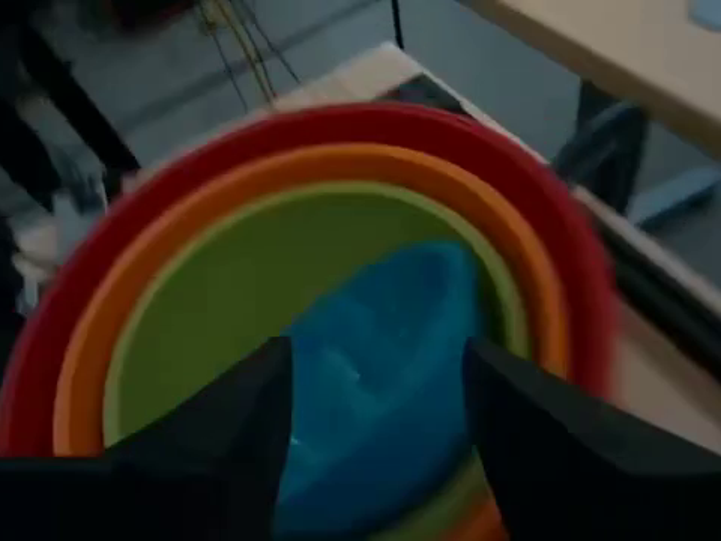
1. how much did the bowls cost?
there's no way to tell the price from the photo.
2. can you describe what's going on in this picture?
a dark gripper is reaching in over a nested stack of colourful bowls, with a tilted blue one sitting inside the rest. the bowls are on a light surface, and the background is dim and blurry with some cables and what looks like another table edge.
3. Estimate depth: the point at x=687, y=380. (Unit: meters)
0.252
4. Find the depth of the green bowl at x=223, y=286. (Unit: meters)
0.271
5. what is distance of the orange bowl at x=343, y=163 to the camera
(Unit: meters)
0.272
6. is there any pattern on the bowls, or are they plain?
they look plain, solid colours
